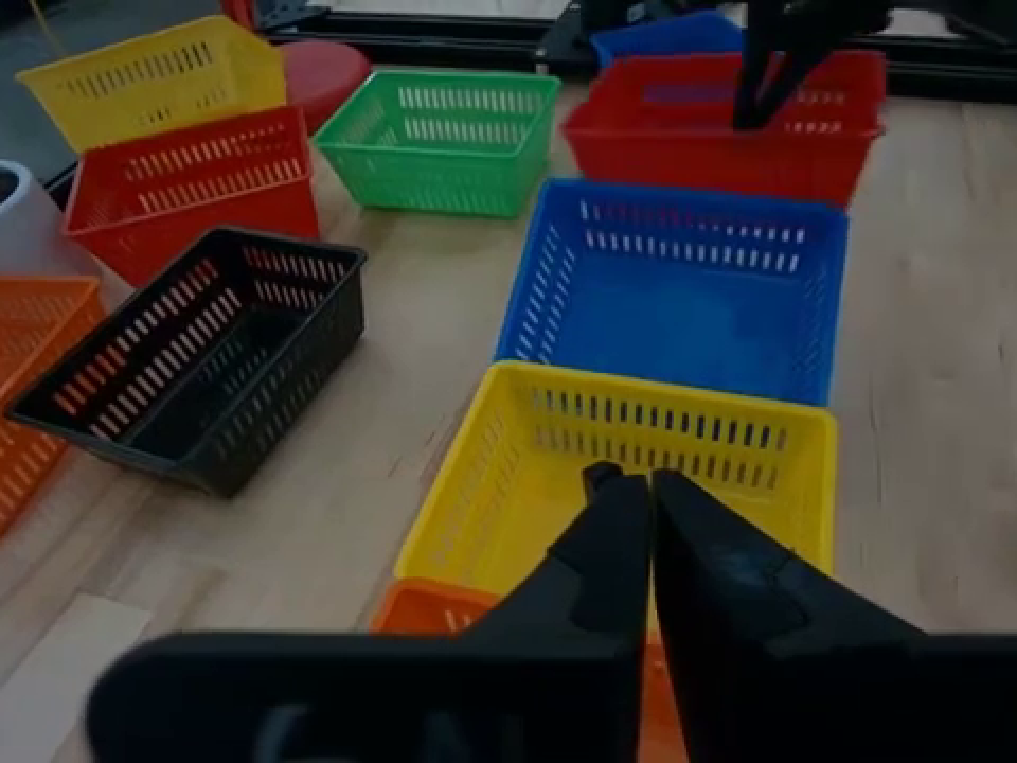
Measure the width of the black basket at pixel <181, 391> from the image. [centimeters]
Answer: 15.5
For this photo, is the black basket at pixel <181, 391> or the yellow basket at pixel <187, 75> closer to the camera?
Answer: black basket
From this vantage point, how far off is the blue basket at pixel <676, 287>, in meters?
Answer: 0.411
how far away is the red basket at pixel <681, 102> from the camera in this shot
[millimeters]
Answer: 508
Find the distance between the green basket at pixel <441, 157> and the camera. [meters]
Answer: 0.473
